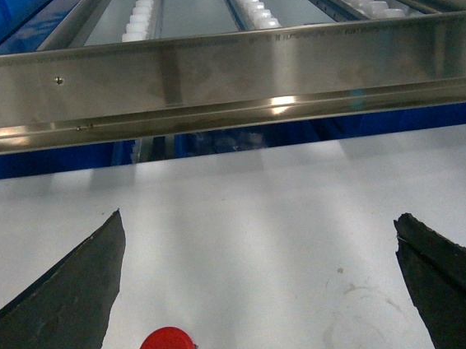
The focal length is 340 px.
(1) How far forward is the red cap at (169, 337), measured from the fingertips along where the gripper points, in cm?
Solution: 5.5 cm
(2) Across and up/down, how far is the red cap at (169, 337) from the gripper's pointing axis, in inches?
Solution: left: 1.9 in, down: 5.6 in
